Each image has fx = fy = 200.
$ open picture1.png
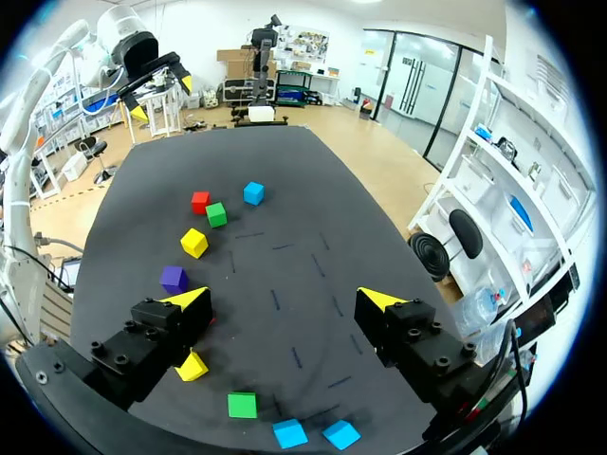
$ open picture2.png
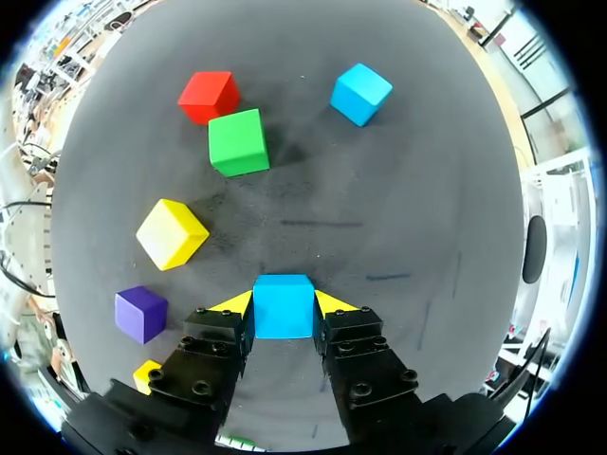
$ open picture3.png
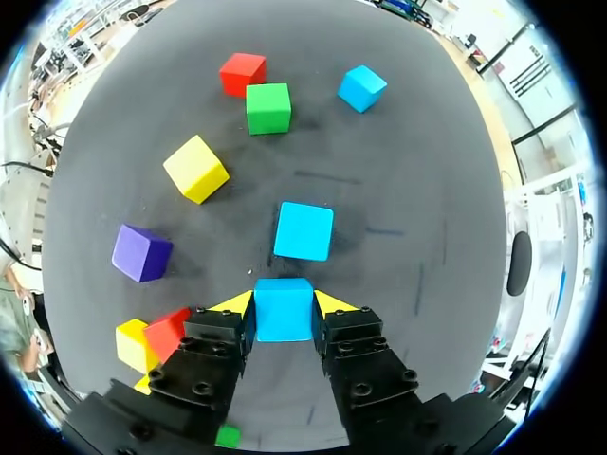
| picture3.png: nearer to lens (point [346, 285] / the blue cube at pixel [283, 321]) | The blue cube at pixel [283, 321] |
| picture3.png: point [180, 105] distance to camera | 14.5 centimeters |
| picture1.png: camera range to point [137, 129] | 241.7 centimeters |
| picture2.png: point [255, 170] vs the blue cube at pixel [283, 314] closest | The blue cube at pixel [283, 314] |
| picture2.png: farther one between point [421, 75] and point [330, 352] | Point [421, 75] |
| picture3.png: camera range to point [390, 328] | 13.4 centimeters |
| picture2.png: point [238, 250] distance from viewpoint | 12.4 centimeters |
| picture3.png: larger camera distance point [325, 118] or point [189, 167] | Point [325, 118] |
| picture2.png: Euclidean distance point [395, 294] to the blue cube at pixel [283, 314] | 8.5 centimeters |
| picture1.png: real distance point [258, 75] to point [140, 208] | 229.8 centimeters |
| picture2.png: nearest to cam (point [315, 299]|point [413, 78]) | Point [315, 299] |
